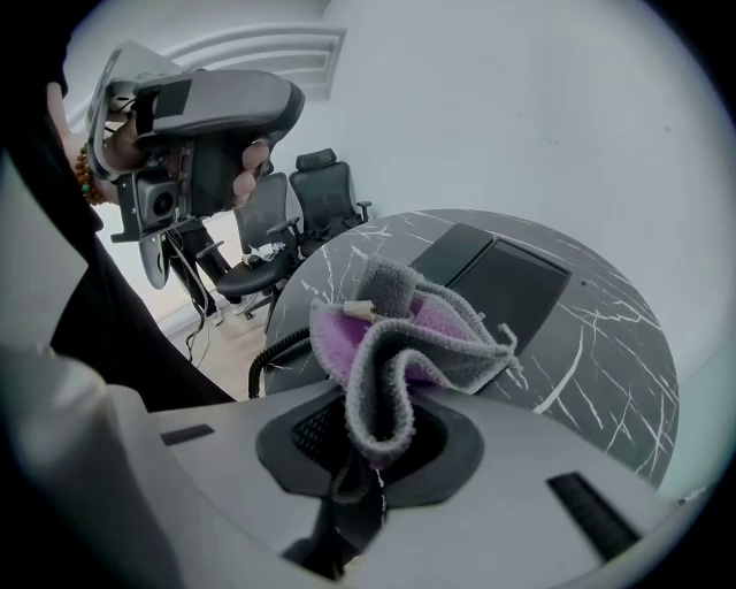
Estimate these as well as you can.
> Taking 5.1 centimetres as the threshold, is the black desk phone near (493, 276) beyond it from the camera? True or false?
True
> Taking 66 centimetres as the threshold, is the spot at pixel (307, 191) beyond it from the camera? True or false?
True
> Taking 26 centimetres as the threshold, is the spot at pixel (513, 165) beyond it from the camera? True or false?
True
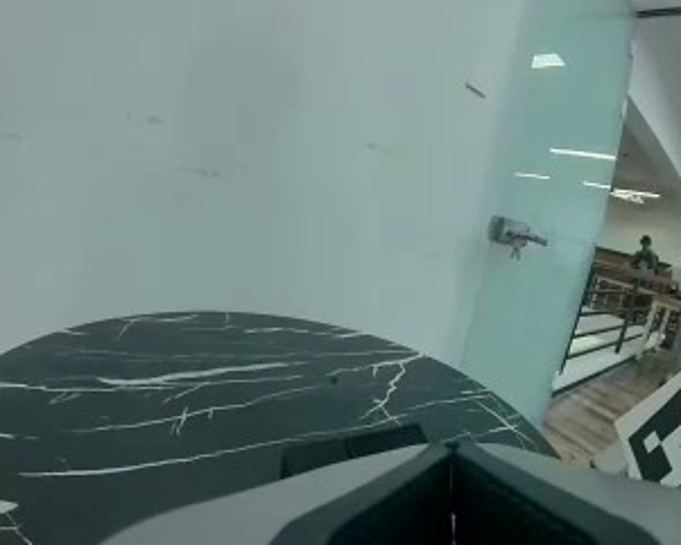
> Taking 200 centimetres as the threshold, is the spot at pixel (494, 204) beyond it from the camera? True or false?
False
> Taking 50 centimetres as the threshold, is the handle near (516, 236) beyond it from the camera? True or false?
True
> Taking 130 centimetres as the threshold, is the spot at pixel (295, 243) beyond it from the camera? True or false?
False
